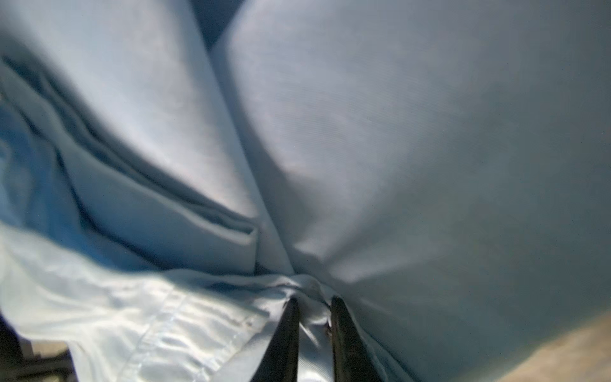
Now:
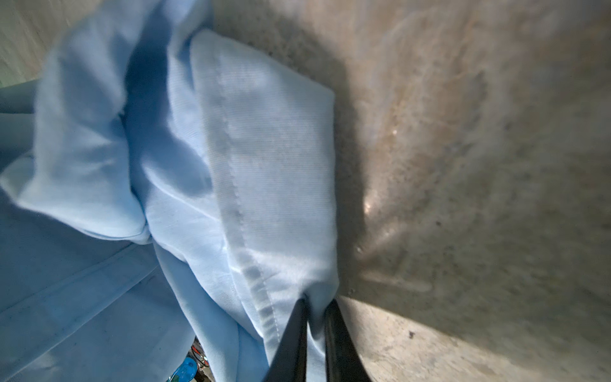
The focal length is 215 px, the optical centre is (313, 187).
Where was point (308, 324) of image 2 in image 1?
moved
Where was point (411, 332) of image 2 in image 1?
out of view
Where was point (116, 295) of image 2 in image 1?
out of view
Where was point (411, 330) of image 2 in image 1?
out of view
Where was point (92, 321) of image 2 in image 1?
out of view
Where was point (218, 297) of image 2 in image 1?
out of view
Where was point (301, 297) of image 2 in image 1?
moved
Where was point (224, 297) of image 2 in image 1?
out of view
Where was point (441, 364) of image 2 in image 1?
out of view
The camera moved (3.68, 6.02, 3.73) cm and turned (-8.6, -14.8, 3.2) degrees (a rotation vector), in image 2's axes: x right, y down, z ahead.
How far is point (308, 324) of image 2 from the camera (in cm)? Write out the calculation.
Same point in image 1: it moved, so can't triangulate
Depth by eye ~ 8.9 cm
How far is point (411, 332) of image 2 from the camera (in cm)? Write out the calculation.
Same point in image 1: out of view, so can't triangulate
Depth by eye ~ 8.5 cm
